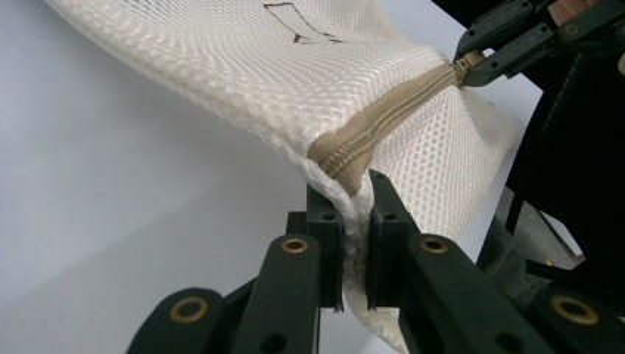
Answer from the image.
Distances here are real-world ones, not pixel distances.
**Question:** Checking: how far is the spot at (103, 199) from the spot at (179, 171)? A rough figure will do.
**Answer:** 1in

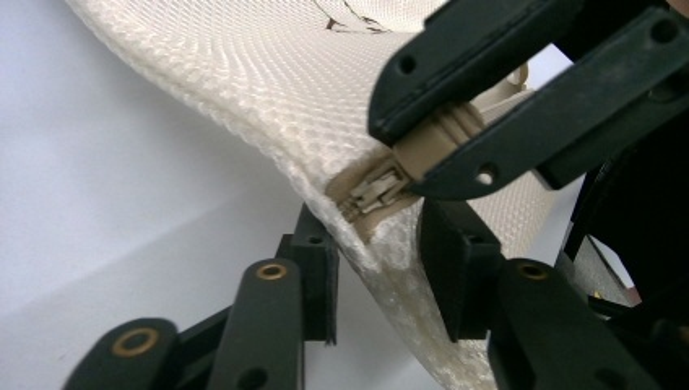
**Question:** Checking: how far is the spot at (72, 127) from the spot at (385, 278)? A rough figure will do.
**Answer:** 4in

